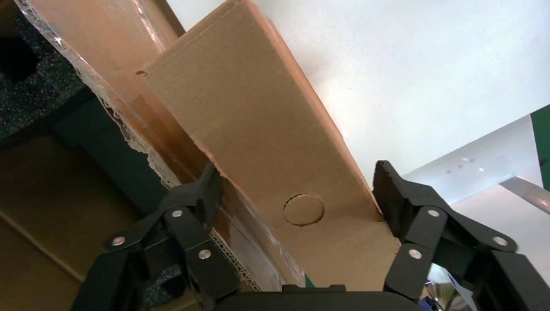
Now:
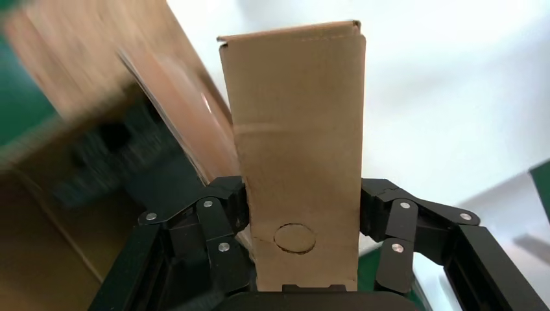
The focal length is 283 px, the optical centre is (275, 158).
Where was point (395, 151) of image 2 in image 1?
[396, 81]
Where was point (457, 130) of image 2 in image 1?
[475, 53]
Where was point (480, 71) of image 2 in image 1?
out of view
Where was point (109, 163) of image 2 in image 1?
[12, 97]
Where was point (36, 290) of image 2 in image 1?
out of view
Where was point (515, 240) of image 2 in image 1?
[501, 181]
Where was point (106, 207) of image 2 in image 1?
[33, 156]
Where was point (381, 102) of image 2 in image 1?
[384, 11]
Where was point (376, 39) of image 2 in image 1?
out of view
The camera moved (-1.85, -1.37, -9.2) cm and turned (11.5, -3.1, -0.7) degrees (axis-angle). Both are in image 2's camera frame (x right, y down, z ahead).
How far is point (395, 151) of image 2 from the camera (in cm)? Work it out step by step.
Match in image 1: (396, 81)
Lens distortion: small
With the camera's turn undone = (396, 81) rotated by (-11.5, 3.1, 0.7) degrees = (411, 140)
Parallax in x = 411 - 395 = 16 px
Pixels from centre = 411 - 275 = 136 px
Depth = (focal length * move right - pixels from centre * move ahead) / parallax = (283 * (-1.85) - 136 * (-9.2)) / 16 = (-523.55 - (-1251.2)) / 16 = 727.65 / 16 = 45.5 cm
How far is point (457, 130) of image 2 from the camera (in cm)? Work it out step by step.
Match in image 1: (475, 53)
Lens distortion: small
With the camera's turn undone = (475, 53) rotated by (-11.5, 3.1, 0.7) degrees = (489, 114)
Parallax in x = 489 - 457 = 32 px
Pixels from centre = 489 - 275 = 214 px
Depth = (focal length * move right - pixels from centre * move ahead) / parallax = (283 * (-1.85) - 214 * (-9.2)) / 32 = (-523.55 - (-1968.8)) / 32 = 1445.25 / 32 = 45.2 cm
